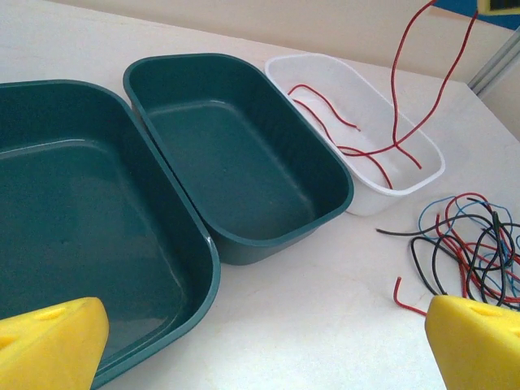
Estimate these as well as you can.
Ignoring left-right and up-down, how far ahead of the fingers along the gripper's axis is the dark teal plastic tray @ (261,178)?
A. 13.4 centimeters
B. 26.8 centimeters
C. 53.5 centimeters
B
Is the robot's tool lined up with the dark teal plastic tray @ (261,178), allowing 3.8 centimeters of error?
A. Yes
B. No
B
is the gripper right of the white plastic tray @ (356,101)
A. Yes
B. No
B
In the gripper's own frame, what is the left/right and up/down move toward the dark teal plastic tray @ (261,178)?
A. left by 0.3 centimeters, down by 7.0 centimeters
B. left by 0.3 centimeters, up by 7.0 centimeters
A
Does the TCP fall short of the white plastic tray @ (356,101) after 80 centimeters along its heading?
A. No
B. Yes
A
